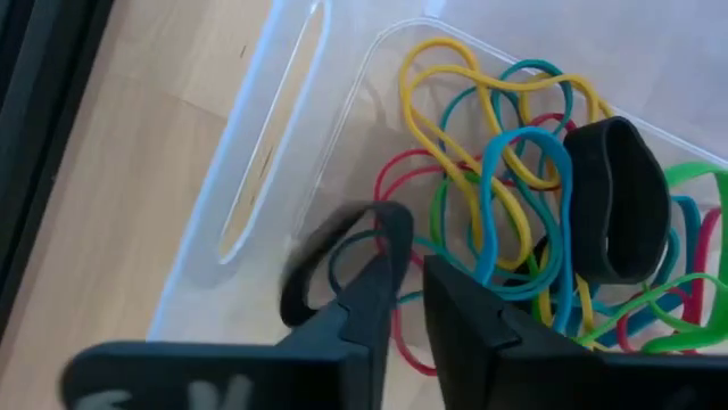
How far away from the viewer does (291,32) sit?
0.130 m

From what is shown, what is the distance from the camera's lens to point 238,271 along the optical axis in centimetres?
14.0

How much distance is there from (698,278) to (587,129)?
0.265 feet

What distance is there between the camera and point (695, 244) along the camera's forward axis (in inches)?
5.48

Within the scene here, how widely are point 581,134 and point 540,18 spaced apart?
1.89 inches

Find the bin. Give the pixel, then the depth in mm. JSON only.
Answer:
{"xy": [262, 171], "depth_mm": 135}

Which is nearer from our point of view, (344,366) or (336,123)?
(344,366)

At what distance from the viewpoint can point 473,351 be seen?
0.225 ft

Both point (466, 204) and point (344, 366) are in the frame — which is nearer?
point (344, 366)

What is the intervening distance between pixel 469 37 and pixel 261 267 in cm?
11.4

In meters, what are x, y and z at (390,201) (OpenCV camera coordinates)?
(0.008, -0.003, 0.132)

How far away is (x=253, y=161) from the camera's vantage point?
13.4cm

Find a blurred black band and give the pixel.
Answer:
(298, 280)

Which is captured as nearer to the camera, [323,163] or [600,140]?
[600,140]

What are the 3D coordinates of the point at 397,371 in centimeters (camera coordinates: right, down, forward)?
(1.2, 6.6, 14.9)

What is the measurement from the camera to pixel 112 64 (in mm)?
130

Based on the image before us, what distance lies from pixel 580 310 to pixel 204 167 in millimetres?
144

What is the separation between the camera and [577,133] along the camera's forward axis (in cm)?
12.1

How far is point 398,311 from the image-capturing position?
0.139 metres
